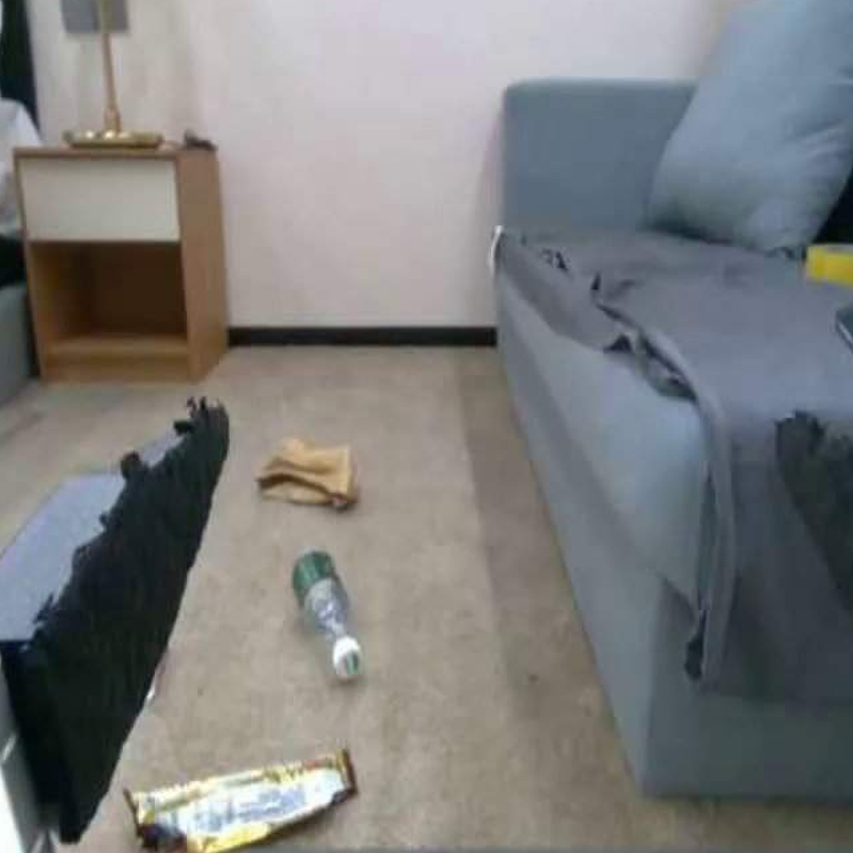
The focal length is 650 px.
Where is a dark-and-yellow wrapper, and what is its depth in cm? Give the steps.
Pixel: (196, 820)
Endpoints: (135, 831), (357, 789)
Span in the image = sqrt((357 - 135)^2 + (831 - 789)^2) = 226 px
Real span ≈ 19.4 cm
Distance from the camera = focal length * real span / span in the image = 650 * 19.4 / 226 = 55.8 cm
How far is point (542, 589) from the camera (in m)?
0.92
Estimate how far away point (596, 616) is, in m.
0.76
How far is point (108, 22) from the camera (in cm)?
181.3
